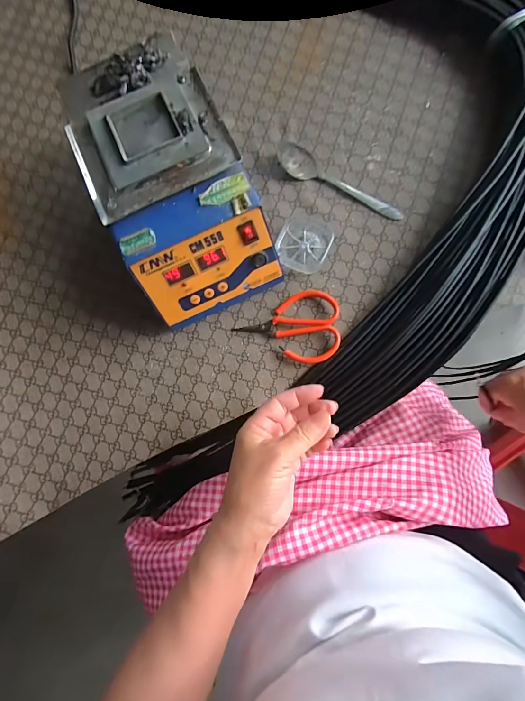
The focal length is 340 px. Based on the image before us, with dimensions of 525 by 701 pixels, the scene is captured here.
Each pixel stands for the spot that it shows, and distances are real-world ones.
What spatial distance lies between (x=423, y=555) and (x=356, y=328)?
0.218 metres

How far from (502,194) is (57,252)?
0.486 meters

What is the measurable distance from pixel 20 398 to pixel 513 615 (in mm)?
510

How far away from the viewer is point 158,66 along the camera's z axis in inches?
12.81

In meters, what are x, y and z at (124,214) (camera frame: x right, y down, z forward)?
(-0.123, -0.121, 0.301)

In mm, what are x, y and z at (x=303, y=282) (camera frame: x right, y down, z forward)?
(45, -76, 379)

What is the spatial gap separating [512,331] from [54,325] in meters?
0.862

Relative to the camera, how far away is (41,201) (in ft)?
1.350

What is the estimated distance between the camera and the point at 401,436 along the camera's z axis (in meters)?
0.382

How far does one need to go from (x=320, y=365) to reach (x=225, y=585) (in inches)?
8.38

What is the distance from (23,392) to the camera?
0.377 m

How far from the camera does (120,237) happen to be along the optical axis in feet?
0.993

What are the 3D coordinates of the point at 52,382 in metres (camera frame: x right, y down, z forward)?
(-0.237, 0.037, 0.381)

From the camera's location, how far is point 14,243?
40.5 cm

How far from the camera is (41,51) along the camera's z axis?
437 millimetres

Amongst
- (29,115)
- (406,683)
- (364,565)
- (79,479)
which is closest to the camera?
(406,683)

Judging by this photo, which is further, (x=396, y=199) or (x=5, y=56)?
(x=5, y=56)

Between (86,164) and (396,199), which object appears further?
(396,199)

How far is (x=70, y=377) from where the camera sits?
380mm

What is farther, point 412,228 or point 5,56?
point 5,56

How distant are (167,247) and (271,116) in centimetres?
23.2

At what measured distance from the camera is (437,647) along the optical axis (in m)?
0.224

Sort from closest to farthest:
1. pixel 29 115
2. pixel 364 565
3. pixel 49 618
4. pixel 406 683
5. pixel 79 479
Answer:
1. pixel 406 683
2. pixel 364 565
3. pixel 79 479
4. pixel 29 115
5. pixel 49 618
